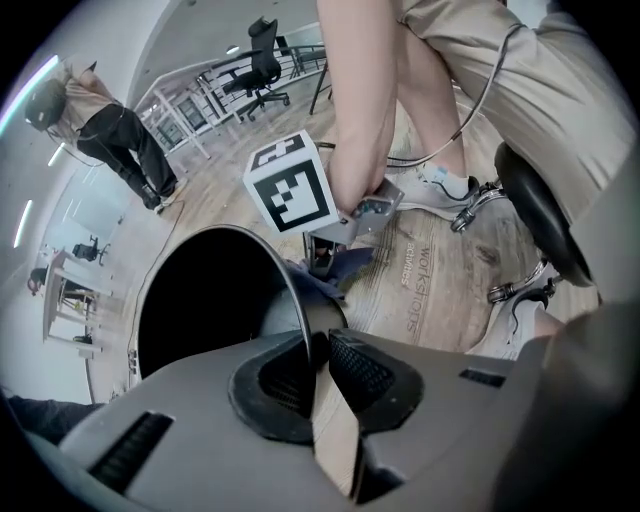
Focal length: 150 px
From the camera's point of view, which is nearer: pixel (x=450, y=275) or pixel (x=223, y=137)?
pixel (x=450, y=275)
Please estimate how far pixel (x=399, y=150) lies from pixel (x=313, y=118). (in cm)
64.6
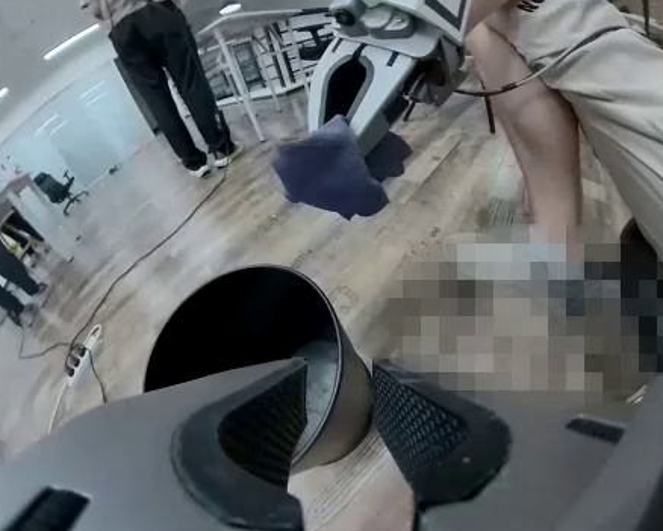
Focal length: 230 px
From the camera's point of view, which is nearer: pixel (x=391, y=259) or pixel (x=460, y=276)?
pixel (x=460, y=276)
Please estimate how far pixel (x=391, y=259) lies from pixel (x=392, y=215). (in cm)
15.9
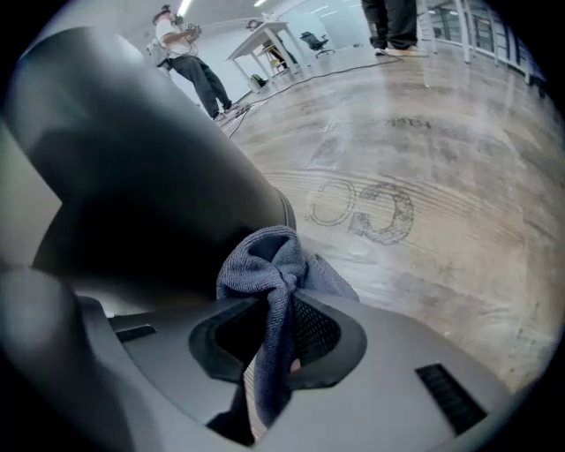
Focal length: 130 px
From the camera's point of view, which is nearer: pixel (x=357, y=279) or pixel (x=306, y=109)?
pixel (x=357, y=279)
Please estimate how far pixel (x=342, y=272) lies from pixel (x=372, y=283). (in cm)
2.8
